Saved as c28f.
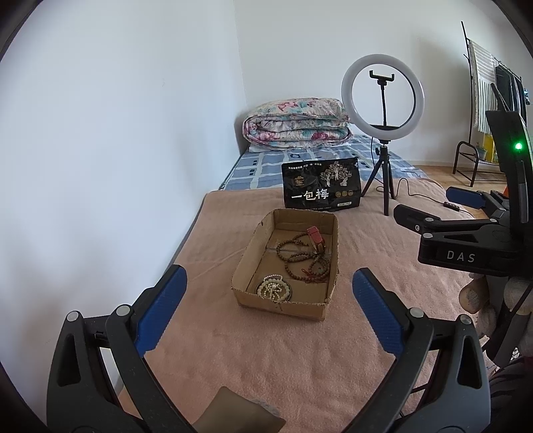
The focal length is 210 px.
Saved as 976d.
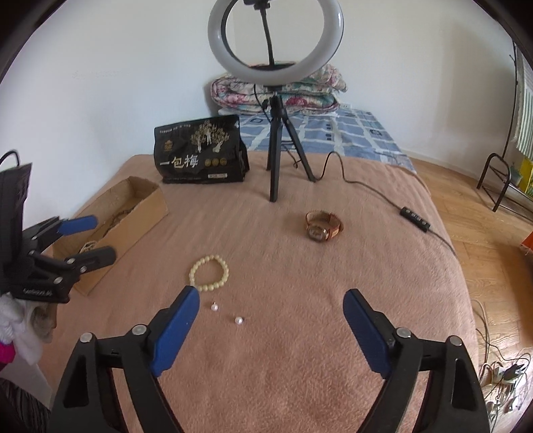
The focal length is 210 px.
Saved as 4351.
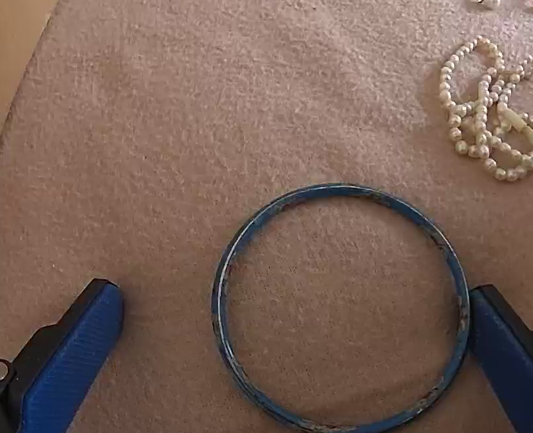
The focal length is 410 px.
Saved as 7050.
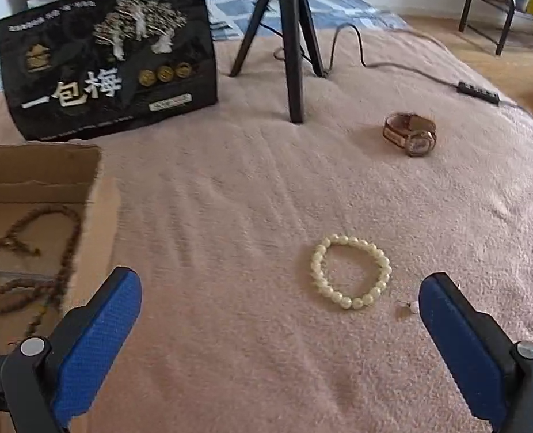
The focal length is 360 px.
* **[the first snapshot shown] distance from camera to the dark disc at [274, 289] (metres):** 0.37
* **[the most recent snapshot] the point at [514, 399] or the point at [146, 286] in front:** point at [514, 399]
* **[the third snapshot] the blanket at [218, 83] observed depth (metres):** 0.14
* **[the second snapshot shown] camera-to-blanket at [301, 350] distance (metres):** 0.19
